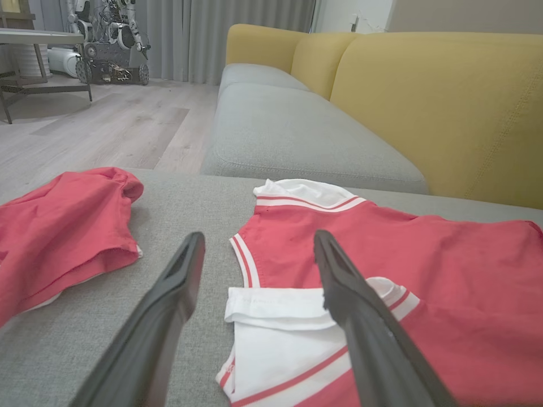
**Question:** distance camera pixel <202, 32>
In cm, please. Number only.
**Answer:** 322.8

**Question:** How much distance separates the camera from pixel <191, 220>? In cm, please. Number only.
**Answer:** 31.9

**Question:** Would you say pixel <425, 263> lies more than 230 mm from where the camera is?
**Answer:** yes

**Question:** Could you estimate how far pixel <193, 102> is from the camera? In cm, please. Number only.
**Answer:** 255.0

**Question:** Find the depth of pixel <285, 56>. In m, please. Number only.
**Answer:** 2.608

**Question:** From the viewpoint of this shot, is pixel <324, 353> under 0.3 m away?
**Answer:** yes

